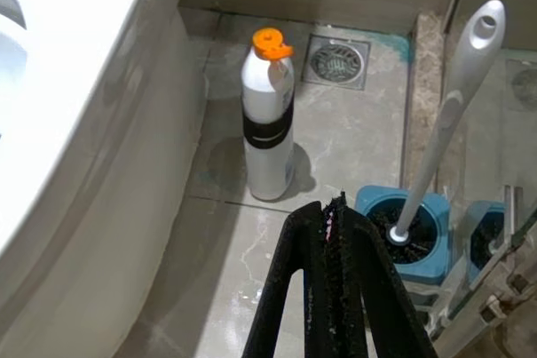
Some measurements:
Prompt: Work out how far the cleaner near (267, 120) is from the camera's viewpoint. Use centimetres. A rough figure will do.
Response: 64 centimetres

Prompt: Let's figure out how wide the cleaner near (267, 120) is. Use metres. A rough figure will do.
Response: 0.06 metres

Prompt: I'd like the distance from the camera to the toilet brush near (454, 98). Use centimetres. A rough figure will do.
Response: 39 centimetres

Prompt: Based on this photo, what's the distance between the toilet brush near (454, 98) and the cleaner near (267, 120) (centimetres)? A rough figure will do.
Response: 28 centimetres

